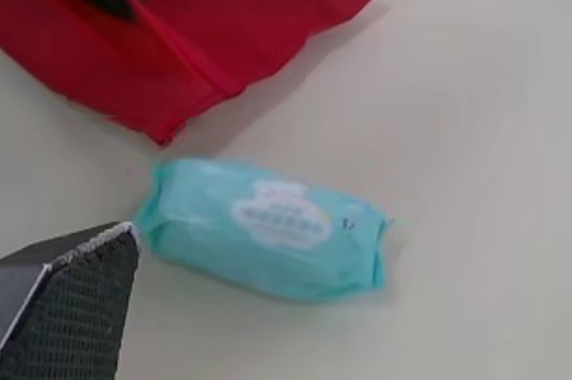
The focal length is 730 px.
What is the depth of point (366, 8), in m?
0.416
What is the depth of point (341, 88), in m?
0.374
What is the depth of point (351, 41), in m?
0.397
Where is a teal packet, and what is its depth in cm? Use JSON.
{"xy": [287, 239], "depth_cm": 28.3}
